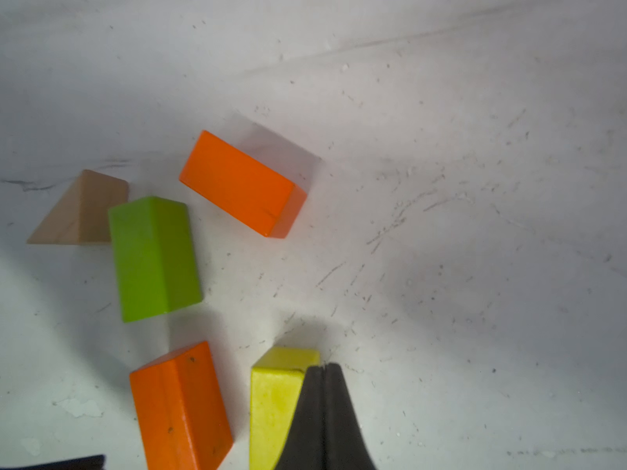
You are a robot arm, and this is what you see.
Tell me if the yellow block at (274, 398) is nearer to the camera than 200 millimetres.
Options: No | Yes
Yes
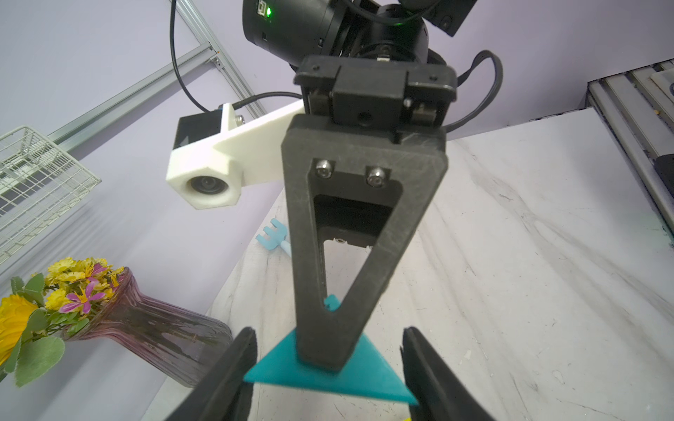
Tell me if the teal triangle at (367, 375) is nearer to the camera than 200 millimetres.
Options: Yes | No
Yes
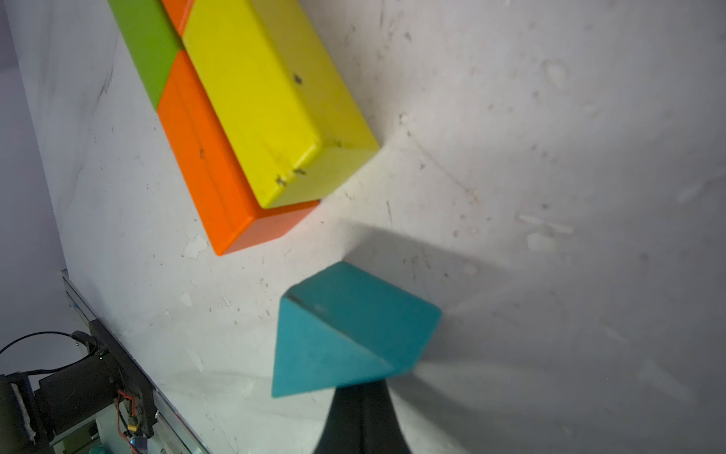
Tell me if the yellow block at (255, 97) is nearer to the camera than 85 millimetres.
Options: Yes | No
Yes
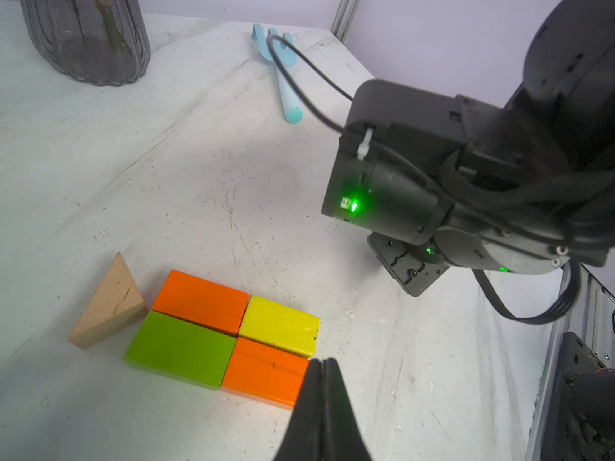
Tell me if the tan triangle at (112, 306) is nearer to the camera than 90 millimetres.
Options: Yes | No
No
